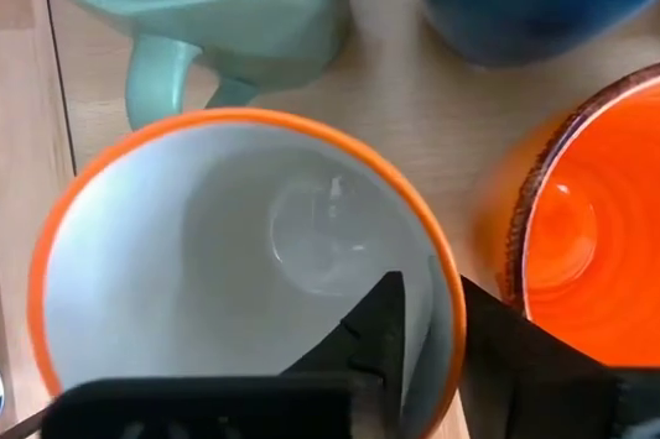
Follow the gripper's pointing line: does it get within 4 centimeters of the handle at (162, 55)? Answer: No
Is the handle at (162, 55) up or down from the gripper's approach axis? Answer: Move up.
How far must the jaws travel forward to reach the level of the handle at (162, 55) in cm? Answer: Approximately 1.1 centimeters.
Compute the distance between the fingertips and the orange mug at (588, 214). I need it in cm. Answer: About 9.9 centimeters from the orange mug at (588, 214).
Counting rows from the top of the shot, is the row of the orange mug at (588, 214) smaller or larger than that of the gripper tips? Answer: The row number is smaller for the orange mug at (588, 214).
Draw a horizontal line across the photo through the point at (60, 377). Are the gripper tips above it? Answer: Yes.
